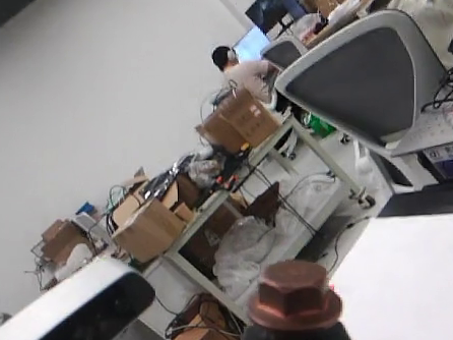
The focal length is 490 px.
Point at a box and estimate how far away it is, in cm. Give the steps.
Location: (150, 230)
Opposite edges: (129, 253), (170, 212)
Size in the image = sqrt((170 - 129)**2 + (253 - 212)**2) = 58 px
True size ~ 23.8 cm
Depth = focal length * true size / size in the image = 490 * 23.8 / 58 = 201.1 cm
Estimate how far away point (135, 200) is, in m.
2.339
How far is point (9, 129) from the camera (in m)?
3.116
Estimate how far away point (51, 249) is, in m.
2.930
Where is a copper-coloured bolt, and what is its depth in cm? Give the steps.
Location: (296, 298)
Opposite edges: (257, 295), (336, 295)
Size in the image = 336 - 257 = 79 px
True size ~ 1.7 cm
Depth = focal length * true size / size in the image = 490 * 1.7 / 79 = 10.5 cm
